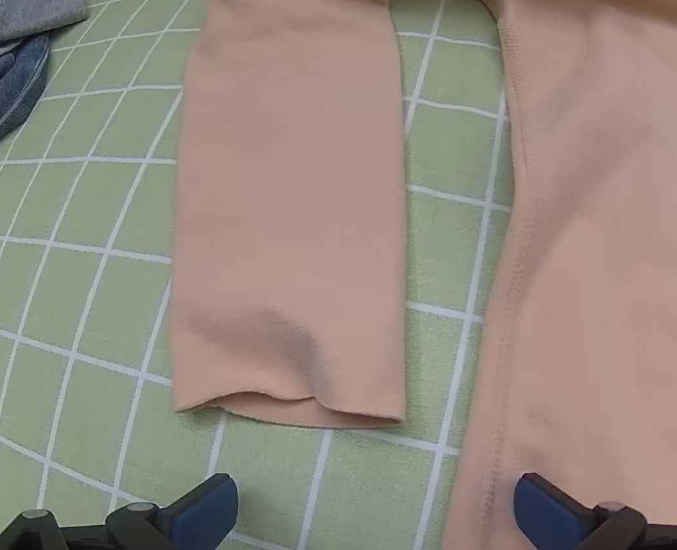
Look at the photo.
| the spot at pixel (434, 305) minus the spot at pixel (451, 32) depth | -5 cm. |
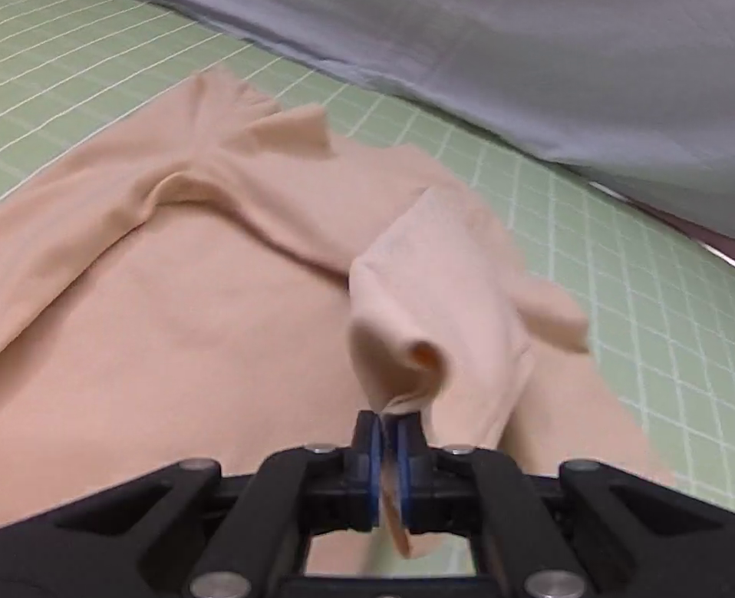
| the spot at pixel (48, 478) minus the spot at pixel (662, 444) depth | -14 cm. |
